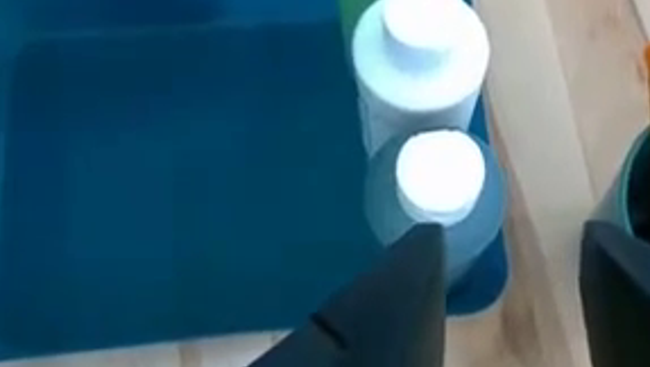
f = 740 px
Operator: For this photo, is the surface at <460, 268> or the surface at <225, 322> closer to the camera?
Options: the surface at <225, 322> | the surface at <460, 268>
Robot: the surface at <460, 268>
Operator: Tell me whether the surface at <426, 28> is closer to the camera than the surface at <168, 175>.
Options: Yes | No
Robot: Yes
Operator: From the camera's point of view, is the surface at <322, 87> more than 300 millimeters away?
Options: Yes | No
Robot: Yes
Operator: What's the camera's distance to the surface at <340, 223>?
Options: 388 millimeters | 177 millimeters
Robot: 388 millimeters
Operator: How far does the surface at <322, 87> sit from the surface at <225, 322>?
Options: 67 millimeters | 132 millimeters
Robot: 132 millimeters
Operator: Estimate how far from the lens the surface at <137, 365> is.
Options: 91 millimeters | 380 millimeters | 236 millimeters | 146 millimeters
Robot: 380 millimeters
